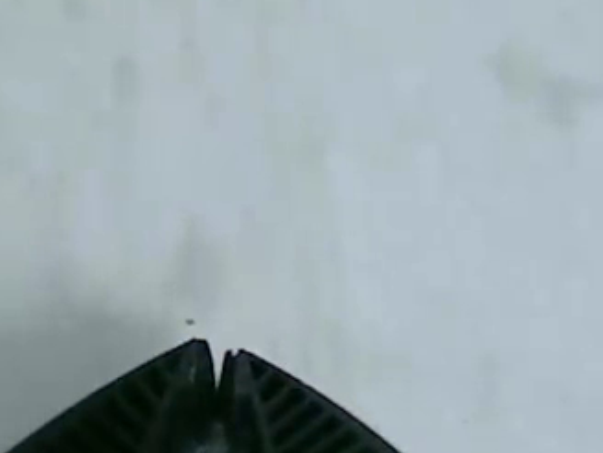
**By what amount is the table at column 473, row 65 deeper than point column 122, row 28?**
The extra depth of the table at column 473, row 65 over point column 122, row 28 is 2.4cm.

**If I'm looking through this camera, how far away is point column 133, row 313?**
The estimated depth of point column 133, row 313 from the camera is 15.3cm.

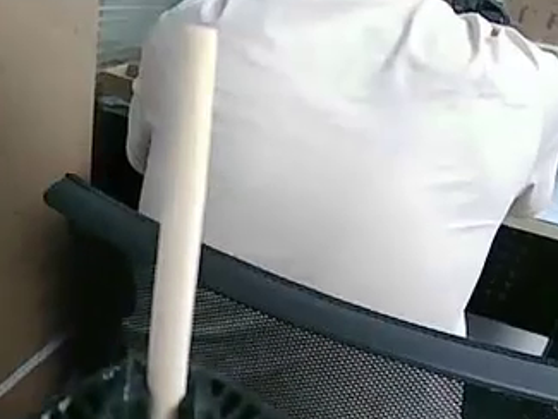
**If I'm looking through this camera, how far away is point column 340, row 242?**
The estimated depth of point column 340, row 242 from the camera is 69.0cm.

